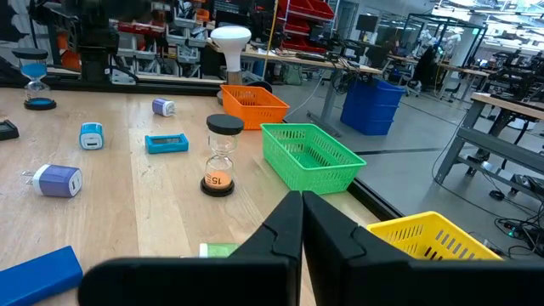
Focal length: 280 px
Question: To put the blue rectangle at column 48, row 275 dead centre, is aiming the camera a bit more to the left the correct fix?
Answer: yes

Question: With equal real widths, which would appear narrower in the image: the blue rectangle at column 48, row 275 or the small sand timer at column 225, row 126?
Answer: the small sand timer

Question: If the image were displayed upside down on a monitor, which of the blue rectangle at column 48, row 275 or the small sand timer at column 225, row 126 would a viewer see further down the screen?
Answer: the small sand timer

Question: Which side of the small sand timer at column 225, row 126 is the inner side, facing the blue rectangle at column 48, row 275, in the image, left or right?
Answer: left

